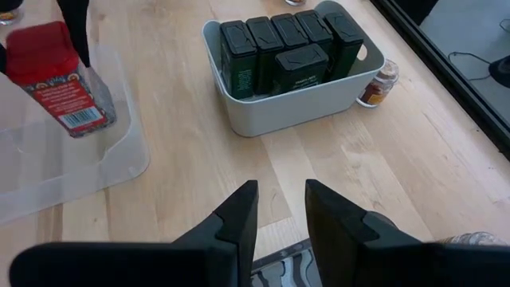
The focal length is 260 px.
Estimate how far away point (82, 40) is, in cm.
20.7
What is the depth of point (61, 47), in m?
0.204
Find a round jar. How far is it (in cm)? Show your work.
Position in the image: (378, 84)
Edge pixels: (365, 106), (396, 64)
Apparent span = √((396 - 365)² + (106 - 64)²) = 52 px
Physical span ≈ 6.5 cm
Distance = focal length · physical span / apparent span = 260 · 6.5 / 52 = 32.5 cm
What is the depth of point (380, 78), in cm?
32.6
